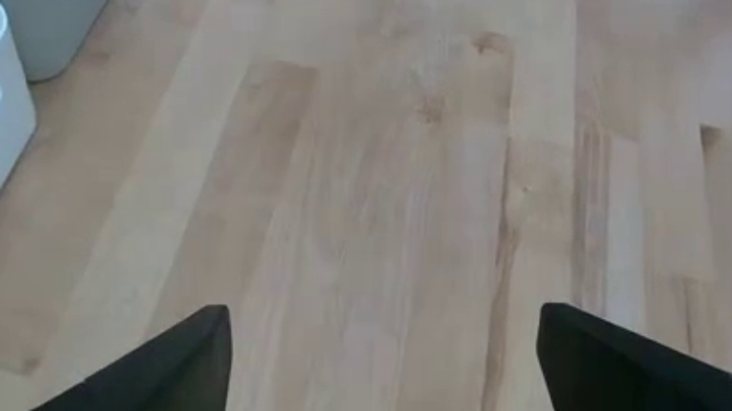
The distance from the camera to pixel (347, 255) comes out to 35.2 centimeters.
The distance from the camera to pixel (681, 164) comes out to 42.6 centimeters.
The distance from the camera to pixel (11, 41) comes out to 31.0 centimeters.
The distance from the camera to pixel (180, 263) comes out to 33.4 centimeters.
